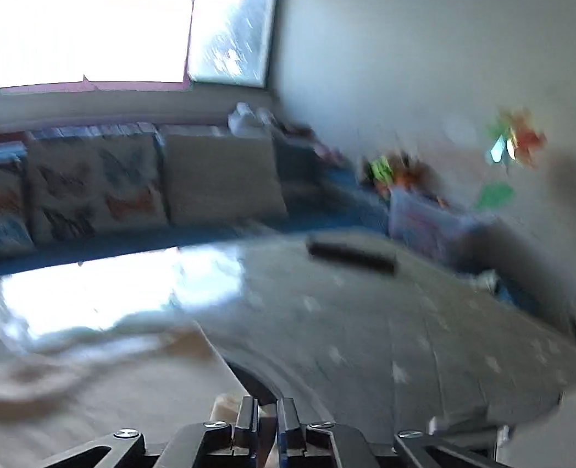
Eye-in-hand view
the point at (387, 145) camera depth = 2.0 m
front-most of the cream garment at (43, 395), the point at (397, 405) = the cream garment at (43, 395)
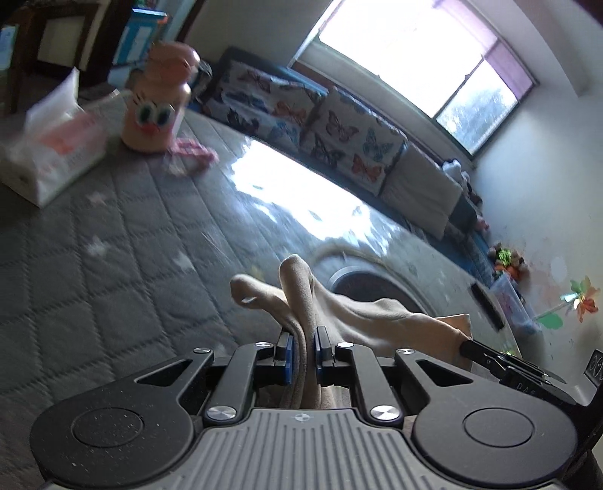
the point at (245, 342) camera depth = 0.2 m
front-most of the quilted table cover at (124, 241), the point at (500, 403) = the point at (500, 403)
